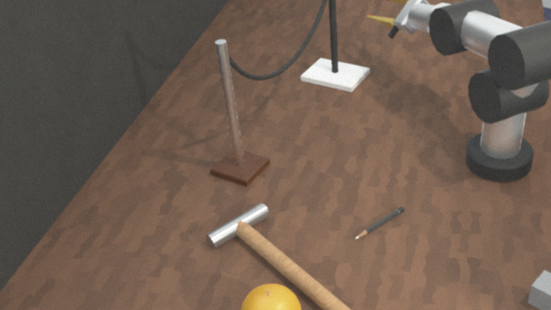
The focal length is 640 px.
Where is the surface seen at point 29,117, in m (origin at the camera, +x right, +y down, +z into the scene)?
(-0.394, -0.059, 1.029)

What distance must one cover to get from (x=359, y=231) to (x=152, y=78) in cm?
64.8

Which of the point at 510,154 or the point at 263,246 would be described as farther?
the point at 510,154

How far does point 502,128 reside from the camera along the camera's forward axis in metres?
1.053

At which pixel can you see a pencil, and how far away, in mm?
(381,221), 1027 mm

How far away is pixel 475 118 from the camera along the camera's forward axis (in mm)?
1255

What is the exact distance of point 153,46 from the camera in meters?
1.423

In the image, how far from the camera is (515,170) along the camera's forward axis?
107.2 centimetres

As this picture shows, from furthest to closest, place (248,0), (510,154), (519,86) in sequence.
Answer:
(248,0) > (510,154) > (519,86)

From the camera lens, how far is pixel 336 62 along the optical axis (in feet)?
4.622

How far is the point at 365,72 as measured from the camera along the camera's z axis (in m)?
1.416

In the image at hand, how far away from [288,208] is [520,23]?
0.872 meters

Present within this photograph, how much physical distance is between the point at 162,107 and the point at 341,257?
0.603 meters

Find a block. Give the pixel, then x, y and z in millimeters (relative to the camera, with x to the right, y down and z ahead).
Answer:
[549,292], at (366, 185, 842)

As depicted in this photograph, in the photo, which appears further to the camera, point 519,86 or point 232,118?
point 232,118

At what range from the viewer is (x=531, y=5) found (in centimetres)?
165.2

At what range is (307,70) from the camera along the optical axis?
144.7 cm

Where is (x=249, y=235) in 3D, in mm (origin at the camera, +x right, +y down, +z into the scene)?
(-41, 127, 1008)

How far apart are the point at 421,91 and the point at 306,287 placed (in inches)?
24.19

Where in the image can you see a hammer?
(283,264)
